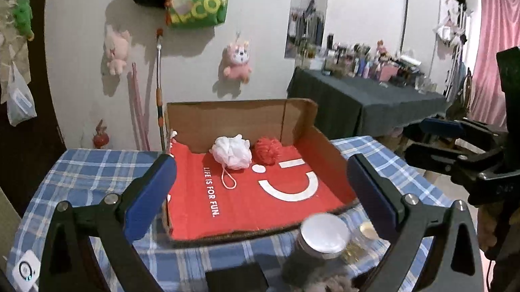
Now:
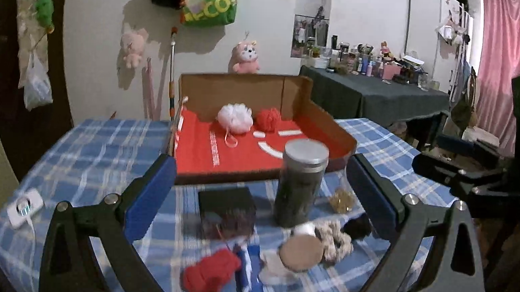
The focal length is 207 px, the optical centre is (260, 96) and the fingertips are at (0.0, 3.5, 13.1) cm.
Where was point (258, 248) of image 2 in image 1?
out of view
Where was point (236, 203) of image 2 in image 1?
[247, 282]
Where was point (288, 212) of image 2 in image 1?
[299, 277]
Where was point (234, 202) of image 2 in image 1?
[245, 281]
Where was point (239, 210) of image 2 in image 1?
[251, 290]
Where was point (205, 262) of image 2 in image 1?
out of view
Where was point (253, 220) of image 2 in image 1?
[265, 291]
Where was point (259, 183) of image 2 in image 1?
[265, 240]
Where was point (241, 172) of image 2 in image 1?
[246, 233]
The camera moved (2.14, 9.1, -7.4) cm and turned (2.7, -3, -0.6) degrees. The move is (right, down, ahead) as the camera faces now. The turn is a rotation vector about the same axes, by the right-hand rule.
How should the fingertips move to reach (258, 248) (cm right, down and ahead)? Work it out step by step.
Match in image 1: out of view, so can't triangulate
Estimated depth ≈ 21.3 cm
Right of the camera ≈ -0.3 cm
Down from the camera ≈ 19.5 cm
From the fingertips = (right, down, depth) − fingertips = (-0.3, 19.5, 21.3) − (0.0, 3.5, 13.1) = (-0.3, 16.0, 8.2) cm
Between the fingers? no
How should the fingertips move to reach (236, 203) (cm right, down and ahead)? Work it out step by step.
Match in image 1: (247, 282)
Lens distortion: too large to triangulate
Estimated depth ≈ 22.6 cm
Right of the camera ≈ -2.9 cm
Down from the camera ≈ 12.9 cm
From the fingertips = (right, down, depth) − fingertips = (-2.9, 12.9, 22.6) − (0.0, 3.5, 13.1) = (-2.9, 9.4, 9.5) cm
Between the fingers? no
